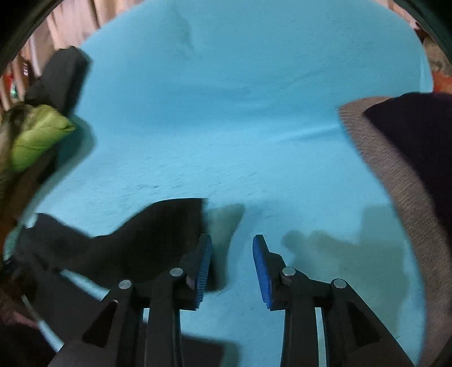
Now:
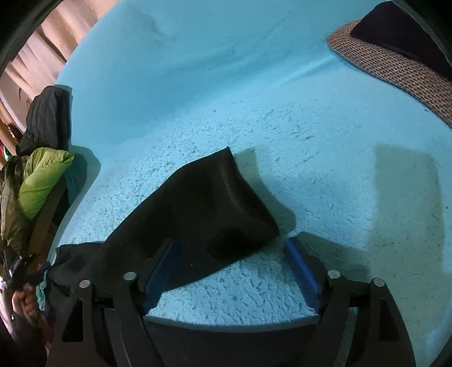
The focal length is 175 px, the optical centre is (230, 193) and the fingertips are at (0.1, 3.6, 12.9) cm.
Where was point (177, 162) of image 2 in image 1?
[163, 190]
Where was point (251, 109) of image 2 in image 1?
[239, 161]
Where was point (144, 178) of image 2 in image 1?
[132, 190]
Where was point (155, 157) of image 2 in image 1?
[146, 171]
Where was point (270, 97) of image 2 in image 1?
[260, 154]
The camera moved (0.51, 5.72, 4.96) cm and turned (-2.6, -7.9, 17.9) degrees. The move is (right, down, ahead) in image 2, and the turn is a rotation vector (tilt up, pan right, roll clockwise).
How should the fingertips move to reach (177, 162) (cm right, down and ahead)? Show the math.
Same point in image 1: (163, 190)
Lens distortion: small
Without the rotation = (163, 190) rotated by (2.6, 7.9, -17.9) degrees = (190, 199)
Shift in y = 199 - 162 = 37 px
Pixels from centre = 199 - 193 = 6 px
Depth = (focal length * move down - pixels from centre * move ahead) / shift = (175 * 5.72 - 6 * 4.96) / 37 = (1001 - 29.76) / 37 = 971.24 / 37 = 26.2 cm
Right of the camera: about -8.3 cm
Down from the camera: about -4.9 cm
From the fingertips = (right, down, depth) - fingertips = (-8.3, -4.9, 26.2) - (0.1, 3.6, 12.9) = (-8.4, -8.5, 13.3) cm
Would closing now pinch that exact spot? no
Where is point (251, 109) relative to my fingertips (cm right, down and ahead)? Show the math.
Same point in image 1: (239, 161)
Lens distortion: too large to triangulate
Depth by eye: about 26.0 cm
Right of the camera: about 3.4 cm
Down from the camera: about -13.8 cm
From the fingertips = (right, down, depth) - fingertips = (3.4, -13.8, 26.0) - (0.1, 3.6, 12.9) = (3.3, -17.4, 13.1) cm
Would closing now pinch that exact spot? no
